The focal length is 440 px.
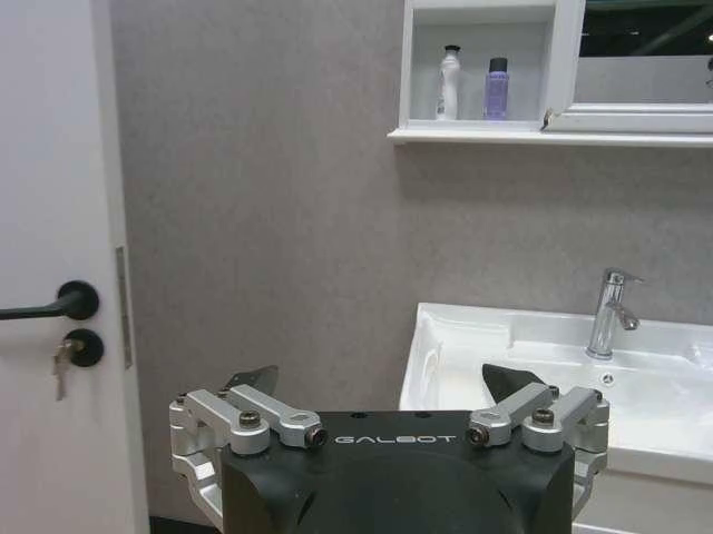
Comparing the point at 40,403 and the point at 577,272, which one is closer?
the point at 40,403

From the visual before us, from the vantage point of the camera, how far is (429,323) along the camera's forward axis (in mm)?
1017

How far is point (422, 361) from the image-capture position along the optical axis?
0.833 m

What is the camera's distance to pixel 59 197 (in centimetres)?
53.6

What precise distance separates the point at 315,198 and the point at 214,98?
0.347 meters

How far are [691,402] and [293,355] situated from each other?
884mm

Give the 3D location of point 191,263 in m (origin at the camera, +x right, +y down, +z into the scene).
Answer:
(-0.446, -0.024, 1.157)

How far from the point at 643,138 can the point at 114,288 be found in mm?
920

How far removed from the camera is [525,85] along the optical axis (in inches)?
36.42

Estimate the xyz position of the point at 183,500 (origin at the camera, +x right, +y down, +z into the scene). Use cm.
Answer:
(-54.0, 70.0, 133.1)

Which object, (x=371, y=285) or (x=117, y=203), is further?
(x=371, y=285)

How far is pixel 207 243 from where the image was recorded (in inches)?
44.76

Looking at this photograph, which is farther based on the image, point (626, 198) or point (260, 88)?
point (260, 88)

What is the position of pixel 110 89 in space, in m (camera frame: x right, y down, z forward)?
(-0.305, -0.224, 0.532)

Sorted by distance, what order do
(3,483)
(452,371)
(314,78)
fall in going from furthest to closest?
(314,78) > (452,371) > (3,483)

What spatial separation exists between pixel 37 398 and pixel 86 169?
1.054 ft

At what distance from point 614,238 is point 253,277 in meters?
0.858

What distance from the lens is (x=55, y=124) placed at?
52.0cm

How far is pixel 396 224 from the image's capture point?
1.037 meters

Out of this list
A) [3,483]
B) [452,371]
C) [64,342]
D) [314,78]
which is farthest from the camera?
[314,78]

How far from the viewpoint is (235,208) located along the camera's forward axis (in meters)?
1.104

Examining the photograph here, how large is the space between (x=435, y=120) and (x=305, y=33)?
0.377m

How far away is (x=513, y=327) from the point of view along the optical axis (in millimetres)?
1005
